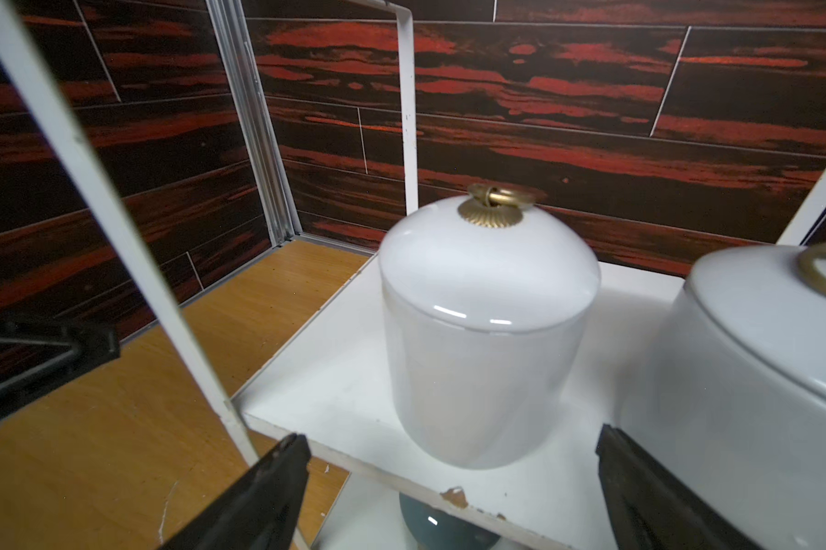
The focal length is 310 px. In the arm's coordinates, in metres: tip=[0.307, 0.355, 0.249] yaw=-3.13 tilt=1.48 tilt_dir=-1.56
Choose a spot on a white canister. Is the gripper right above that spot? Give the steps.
White canister: at (491, 276)
Spot straight below the gripper: (445, 499)
Offset right in the picture: about 0.010 m
Offset up in the picture: about 0.017 m
Picture right, in the arm's axes = (cos(yaw), sin(yaw)) = (cos(-3.13), sin(-3.13)) = (-1.000, -0.012)
Picture up, in the arm's axes = (-sin(yaw), cos(yaw)) = (0.012, -1.000)
Move = offset right * picture right + offset up * picture up = 0.010 * (-1.000, -0.012) + 0.017 * (0.012, -1.000) = (-0.010, -0.017) m
Goal = tip + move = (0.307, 0.355) + (-0.010, -0.017) = (0.297, 0.338) m
Length of the move = sqrt((-0.010)^2 + (-0.017)^2) = 0.01972 m
Lined up (within 0.02 m)? 0.01972 < 0.02, so yes
